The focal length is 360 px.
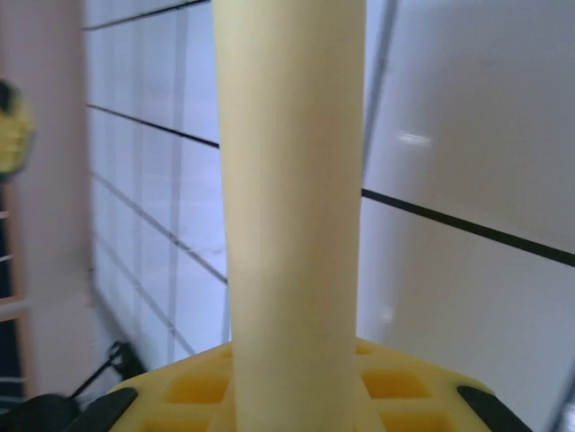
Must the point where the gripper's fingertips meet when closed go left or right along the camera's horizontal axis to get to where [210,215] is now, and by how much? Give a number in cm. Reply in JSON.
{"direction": "left", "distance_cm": 6.3}

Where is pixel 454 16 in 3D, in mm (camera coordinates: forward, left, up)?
(129, -62, 75)

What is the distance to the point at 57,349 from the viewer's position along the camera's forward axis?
654mm

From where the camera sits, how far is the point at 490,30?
4.77 inches

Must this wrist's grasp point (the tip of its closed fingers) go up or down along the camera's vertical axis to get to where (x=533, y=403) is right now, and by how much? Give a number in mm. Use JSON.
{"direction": "down", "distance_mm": 30}

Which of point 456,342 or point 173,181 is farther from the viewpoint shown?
point 173,181

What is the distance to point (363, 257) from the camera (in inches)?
6.82

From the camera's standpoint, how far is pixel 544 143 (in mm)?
113

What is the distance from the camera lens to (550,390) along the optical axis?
11.9 centimetres

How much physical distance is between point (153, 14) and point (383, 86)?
10.65 inches

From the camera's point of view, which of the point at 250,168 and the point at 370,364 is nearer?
the point at 250,168

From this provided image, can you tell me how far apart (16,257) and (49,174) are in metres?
0.15

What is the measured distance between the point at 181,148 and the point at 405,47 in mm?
215

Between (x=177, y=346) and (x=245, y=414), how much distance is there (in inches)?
13.59

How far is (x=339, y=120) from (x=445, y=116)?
0.11 m

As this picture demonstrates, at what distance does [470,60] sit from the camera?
0.417 ft

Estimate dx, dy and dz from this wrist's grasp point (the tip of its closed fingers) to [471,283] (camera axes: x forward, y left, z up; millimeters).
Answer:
(43, -69, 10)

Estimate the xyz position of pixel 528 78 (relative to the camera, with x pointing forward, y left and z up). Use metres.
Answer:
(0.114, -0.079, 0.046)

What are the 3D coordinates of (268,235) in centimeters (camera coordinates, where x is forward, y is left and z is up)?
(4.7, 0.3, -0.2)

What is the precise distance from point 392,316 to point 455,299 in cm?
3.2

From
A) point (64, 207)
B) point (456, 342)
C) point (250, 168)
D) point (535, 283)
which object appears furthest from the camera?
point (64, 207)

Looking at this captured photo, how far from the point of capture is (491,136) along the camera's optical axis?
124mm

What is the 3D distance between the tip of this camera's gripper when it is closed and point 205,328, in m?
0.24

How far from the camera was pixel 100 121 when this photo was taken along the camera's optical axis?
1.609ft

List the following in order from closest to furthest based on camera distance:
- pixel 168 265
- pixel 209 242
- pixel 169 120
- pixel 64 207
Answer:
pixel 209 242 < pixel 169 120 < pixel 168 265 < pixel 64 207

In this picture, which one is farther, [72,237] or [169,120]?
[72,237]

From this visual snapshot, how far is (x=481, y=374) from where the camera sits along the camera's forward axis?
0.447 feet
